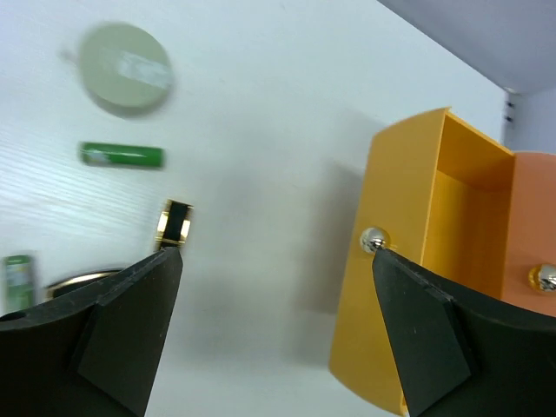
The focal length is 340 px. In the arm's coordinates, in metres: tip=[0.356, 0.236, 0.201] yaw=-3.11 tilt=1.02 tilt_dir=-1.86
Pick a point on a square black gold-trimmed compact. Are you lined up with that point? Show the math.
Square black gold-trimmed compact: pixel (175, 221)
Spot straight below the gripper: (181, 246)
Offset right in the image ≈ -0.010 m
Offset up in the image ≈ 0.022 m
Image right, in the arm's axes = (cos(yaw), sin(yaw)) = (cos(-3.11), sin(-3.11)) = (-1.000, -0.032)
Image up, in the arm's axes = (-sin(yaw), cos(yaw)) = (0.032, -1.000)
Move = offset right × image right + offset up × image up = -0.010 × (-1.000, -0.032) + 0.022 × (0.032, -1.000) = (0.011, -0.022) m
Target = tip + move = (0.356, 0.236) + (0.011, -0.022) = (0.367, 0.214) m
Distance to move = √(0.011² + (-0.022)²) = 0.025 m
Lined up (within 0.02 m)? 0.025 ≥ 0.02, so no
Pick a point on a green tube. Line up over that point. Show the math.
Green tube: pixel (95, 154)
Spot straight below the gripper: (181, 246)
Offset right in the image ≈ -0.078 m
Offset up in the image ≈ 0.078 m
Image right, in the arm's axes = (cos(yaw), sin(yaw)) = (cos(-3.11), sin(-3.11)) = (-1.000, -0.032)
Image up, in the arm's axes = (-sin(yaw), cos(yaw)) = (0.032, -1.000)
Move = offset right × image right + offset up × image up = -0.078 × (-1.000, -0.032) + 0.078 × (0.032, -1.000) = (0.080, -0.076) m
Target = tip + move = (0.356, 0.236) + (0.080, -0.076) = (0.436, 0.160) m
Distance to move = √(0.080² + (-0.076)²) = 0.110 m
Lined up already (within 0.02 m)? 0.110 ≥ 0.02, so no
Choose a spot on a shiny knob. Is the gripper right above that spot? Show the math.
Shiny knob: pixel (373, 239)
Spot straight below the gripper: (181, 246)
Offset right in the image ≈ 0.119 m
Offset up in the image ≈ 0.006 m
Image right, in the arm's axes = (cos(yaw), sin(yaw)) = (cos(-3.11), sin(-3.11)) = (-1.000, -0.032)
Image up, in the arm's axes = (-sin(yaw), cos(yaw)) = (0.032, -1.000)
Move = offset right × image right + offset up × image up = 0.119 × (-1.000, -0.032) + 0.006 × (0.032, -1.000) = (-0.119, -0.010) m
Target = tip + move = (0.356, 0.236) + (-0.119, -0.010) = (0.237, 0.226) m
Distance to move = √((-0.119)² + (-0.010)²) = 0.119 m
Lined up (within 0.02 m)? 0.119 ≥ 0.02, so no
